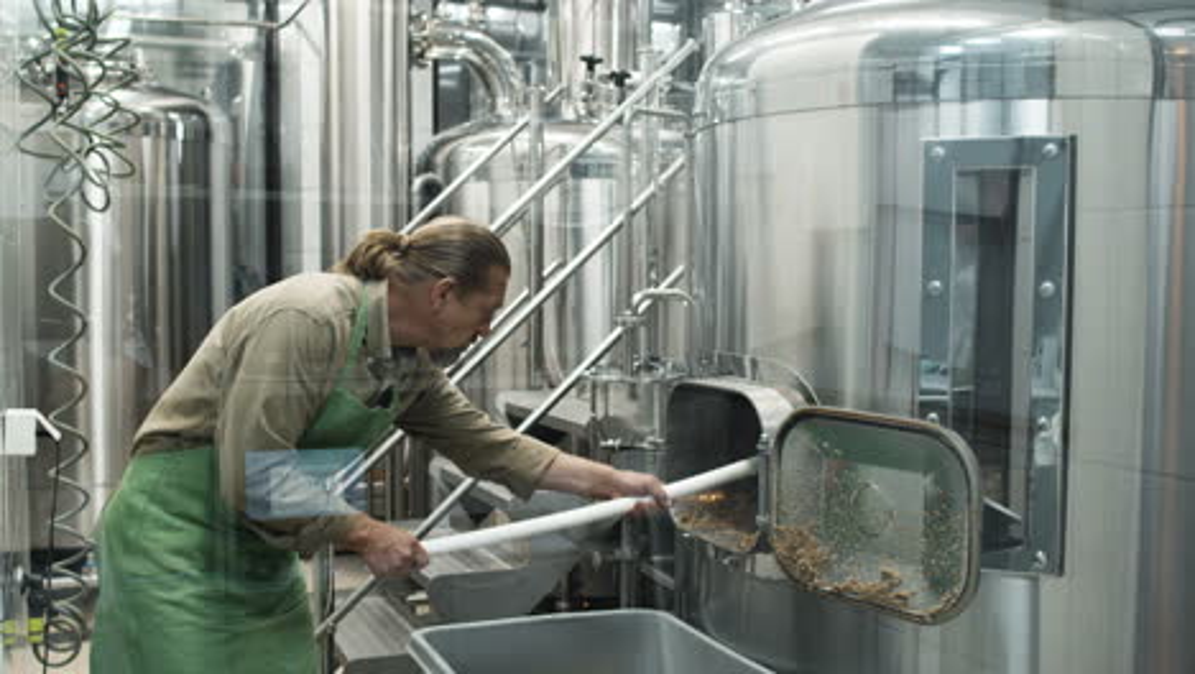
Let me check the distance from the metal railing at <537, 297> to the white scraping tool at <588, 511>. Reply in plain English. -> Close to 0.68 m.
How far off is the vertical pipe at <534, 238> from whoever took this picture? Reply in plain English. -> It's roughly 4.91 m from the lens.
Pick the farther one: the metal railing at <537, 297> or the tank lid at <877, 511>. Reply in plain English. -> The metal railing sits farther back.
Could you figure out which of the spot at pixel <639, 233> and the spot at pixel <215, 82> is farther away? Reply in plain English. -> Probably the spot at pixel <639, 233>.
How far apart, point to point, are the vertical pipe at <534, 238> and the tank lid at <877, 511>? Reply in plain English. -> That's roughly 1.44 m.
Work out how far the spot at pixel <323, 144> is from the camera's viewpoint. Reply in plain English. -> About 4.36 m from the camera.
From where this photo was taken, how far away is the white scraping tool? Reply in plain English. -> Maybe 4.39 m.
